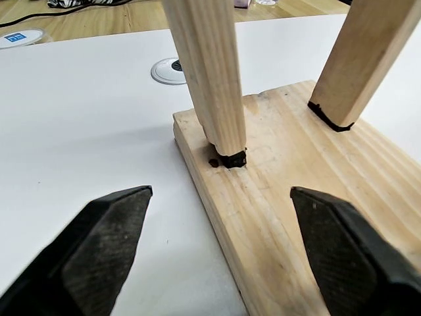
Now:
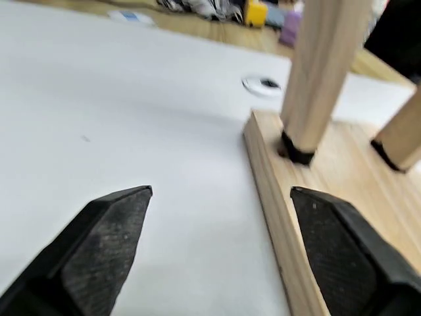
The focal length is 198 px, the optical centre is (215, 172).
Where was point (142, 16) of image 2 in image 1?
[31, 32]
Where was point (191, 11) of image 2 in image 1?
[89, 2]
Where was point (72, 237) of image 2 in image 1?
on the gripper
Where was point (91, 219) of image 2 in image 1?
on the gripper
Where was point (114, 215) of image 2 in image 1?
on the gripper
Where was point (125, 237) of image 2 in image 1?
on the gripper
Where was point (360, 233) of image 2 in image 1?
on the gripper
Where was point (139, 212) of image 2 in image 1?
on the gripper
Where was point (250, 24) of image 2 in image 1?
out of view
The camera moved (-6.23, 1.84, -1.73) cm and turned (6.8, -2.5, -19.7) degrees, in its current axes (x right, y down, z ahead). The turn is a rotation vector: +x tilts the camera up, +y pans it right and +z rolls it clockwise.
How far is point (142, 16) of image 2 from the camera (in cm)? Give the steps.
In image 1: (31, 32)
Lens distortion: small
Corrected for the turn = (31, 32) rotated by (-6.8, 2.5, 19.7) degrees = (107, 23)
Shift in x = 107 − 142 = -35 px
Pixels from centre = 107 − 215 = -108 px
Depth = (focal length × move right − pixels from centre × move ahead) ÷ shift = (198 × (-6.23) − (-108) × (-1.73)) ÷ (-35) = (-1233.54 − 186.84) ÷ (-35) = -1420.38 ÷ (-35) = 40.6 cm
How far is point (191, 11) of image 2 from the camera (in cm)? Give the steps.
In image 1: (89, 2)
Lens distortion: small
Corrected for the turn = (89, 2) rotated by (-6.8, 2.5, 19.7) degrees = (165, 15)
Shift in x = 165 − 191 = -26 px
Pixels from centre = 165 − 215 = -50 px
Depth = (focal length × move right − pixels from centre × move ahead) ÷ shift = (198 × (-6.23) − (-50) × (-1.73)) ÷ (-26) = (-1233.54 − 86.5) ÷ (-26) = -1320.04 ÷ (-26) = 50.8 cm
